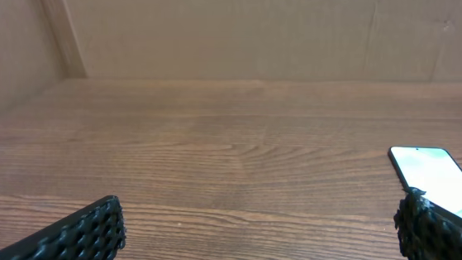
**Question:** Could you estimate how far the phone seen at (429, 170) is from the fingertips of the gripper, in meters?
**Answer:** 0.320 m

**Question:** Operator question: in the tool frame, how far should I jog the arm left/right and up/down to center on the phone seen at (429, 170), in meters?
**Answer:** right: 0.217 m, then down: 0.134 m

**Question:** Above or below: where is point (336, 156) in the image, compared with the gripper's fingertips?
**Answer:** above

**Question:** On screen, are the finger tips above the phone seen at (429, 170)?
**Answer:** no

